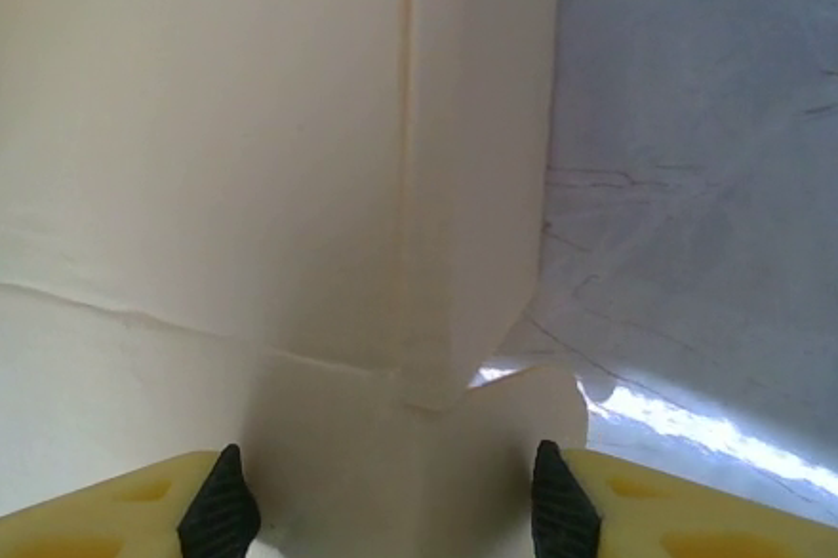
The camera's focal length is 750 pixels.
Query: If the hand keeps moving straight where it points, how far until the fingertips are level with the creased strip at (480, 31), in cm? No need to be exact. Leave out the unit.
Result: 1
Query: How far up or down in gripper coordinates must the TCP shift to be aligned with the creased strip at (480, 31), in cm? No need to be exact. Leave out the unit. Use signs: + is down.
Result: -5
